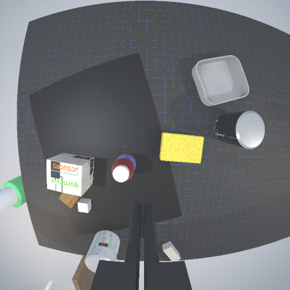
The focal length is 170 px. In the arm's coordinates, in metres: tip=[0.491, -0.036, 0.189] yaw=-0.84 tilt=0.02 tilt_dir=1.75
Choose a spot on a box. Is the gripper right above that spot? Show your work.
Box: at (70, 173)
Where the gripper would land: (144, 155)
Gap right in the picture ≈ -0.149 m
Gap up in the picture ≈ -0.022 m
Picture right, in the arm's axes = (cos(yaw), sin(yaw)) = (cos(-0.84), sin(-0.84)) = (0.667, -0.745)
Picture up, in the arm's axes = (-sin(yaw), cos(yaw)) = (0.745, 0.667)
Move = gap right · picture right + gap up · picture up = -0.149 · (0.667, -0.745) + (-0.022) · (0.745, 0.667) = (-0.116, 0.096) m
Goal = tip + move = (0.491, -0.036) + (-0.116, 0.096) = (0.375, 0.060) m
Length of the move = √((-0.116)² + 0.096²) = 0.151 m
Lined up (within 0.02 m)? 0.151 ≥ 0.02, so no
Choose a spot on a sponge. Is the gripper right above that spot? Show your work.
Sponge: at (181, 147)
Where the gripper would land: (144, 155)
Gap right in the picture ≈ 0.079 m
Gap up in the picture ≈ 0.023 m
Picture right, in the arm's axes = (cos(yaw), sin(yaw)) = (cos(-0.84), sin(-0.84)) = (0.667, -0.745)
Picture up, in the arm's axes = (-sin(yaw), cos(yaw)) = (0.745, 0.667)
Move = gap right · picture right + gap up · picture up = 0.079 · (0.667, -0.745) + 0.023 · (0.745, 0.667) = (0.070, -0.044) m
Goal = tip + move = (0.491, -0.036) + (0.070, -0.044) = (0.561, -0.080) m
Length of the move = √(0.070² + (-0.044)²) = 0.083 m
Lined up (within 0.02 m)? 0.083 ≥ 0.02, so no
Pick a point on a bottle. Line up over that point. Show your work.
Bottle: at (123, 167)
Where the gripper would land: (144, 155)
Gap right in the picture ≈ -0.037 m
Gap up in the picture ≈ -0.004 m
Picture right, in the arm's axes = (cos(yaw), sin(yaw)) = (cos(-0.84), sin(-0.84)) = (0.667, -0.745)
Picture up, in the arm's axes = (-sin(yaw), cos(yaw)) = (0.745, 0.667)
Move = gap right · picture right + gap up · picture up = -0.037 · (0.667, -0.745) + (-0.004) · (0.745, 0.667) = (-0.028, 0.025) m
Goal = tip + move = (0.491, -0.036) + (-0.028, 0.025) = (0.463, -0.011) m
Length of the move = √((-0.028)² + 0.025²) = 0.038 m
Lined up to begin with (within 0.02 m)? 0.038 ≥ 0.02, so no
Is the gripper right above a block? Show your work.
Block: at (84, 205)
Where the gripper would land: (144, 155)
Gap right in the picture ≈ -0.148 m
Gap up in the picture ≈ -0.124 m
Picture right, in the arm's axes = (cos(yaw), sin(yaw)) = (cos(-0.84), sin(-0.84)) = (0.667, -0.745)
Picture up, in the arm's axes = (-sin(yaw), cos(yaw)) = (0.745, 0.667)
Move = gap right · picture right + gap up · picture up = -0.148 · (0.667, -0.745) + (-0.124) · (0.745, 0.667) = (-0.191, 0.028) m
Goal = tip + move = (0.491, -0.036) + (-0.191, 0.028) = (0.300, -0.008) m
Length of the move = √((-0.191)² + 0.028²) = 0.193 m
Lined up (within 0.02 m)? 0.193 ≥ 0.02, so no
